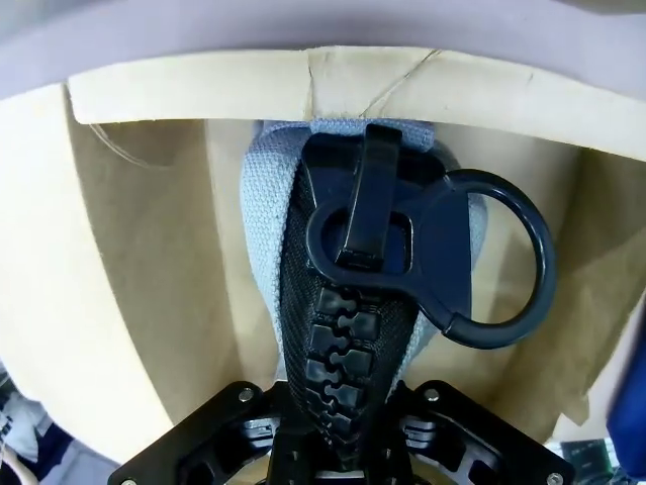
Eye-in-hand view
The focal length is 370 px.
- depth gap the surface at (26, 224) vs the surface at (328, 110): 3.9 cm
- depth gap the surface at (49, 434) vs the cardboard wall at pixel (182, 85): 160.0 cm
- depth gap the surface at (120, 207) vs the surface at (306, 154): 3.1 cm
